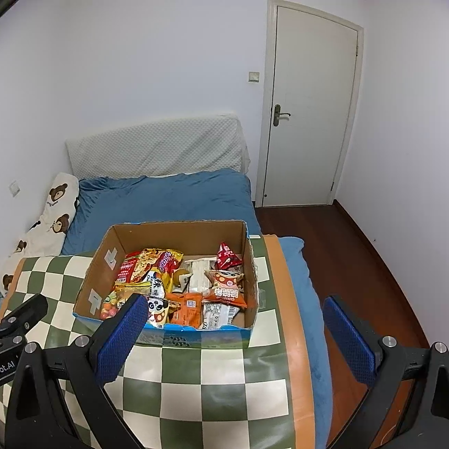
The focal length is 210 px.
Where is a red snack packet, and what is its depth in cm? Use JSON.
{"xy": [227, 259], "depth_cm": 48.2}
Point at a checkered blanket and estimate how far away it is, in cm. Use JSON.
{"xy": [177, 398], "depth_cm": 29.3}
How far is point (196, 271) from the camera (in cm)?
46.2
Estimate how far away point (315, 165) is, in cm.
196.1
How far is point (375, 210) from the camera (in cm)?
161.7
